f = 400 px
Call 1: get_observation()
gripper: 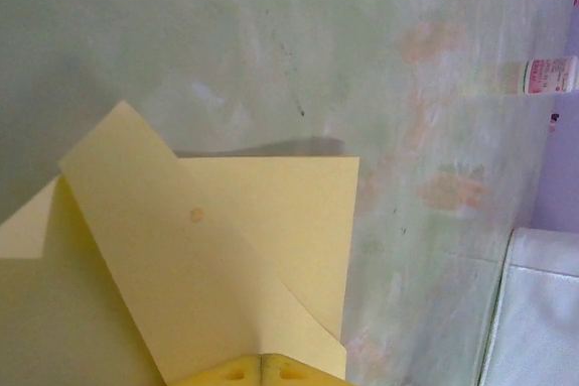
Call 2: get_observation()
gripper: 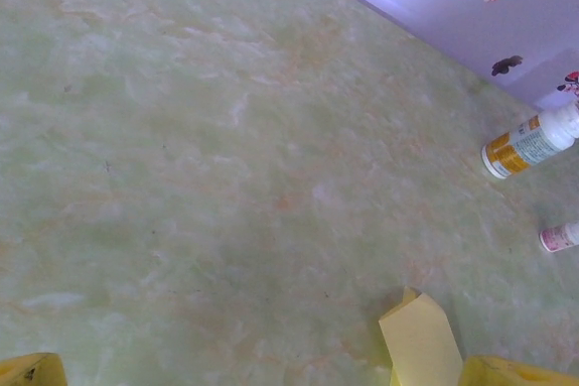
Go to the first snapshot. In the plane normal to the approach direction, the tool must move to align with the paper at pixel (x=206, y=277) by 1.1 cm to the left and 2.5 cm up.
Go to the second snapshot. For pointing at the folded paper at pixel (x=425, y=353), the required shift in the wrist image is down.
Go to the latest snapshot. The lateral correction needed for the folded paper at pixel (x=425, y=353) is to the right.
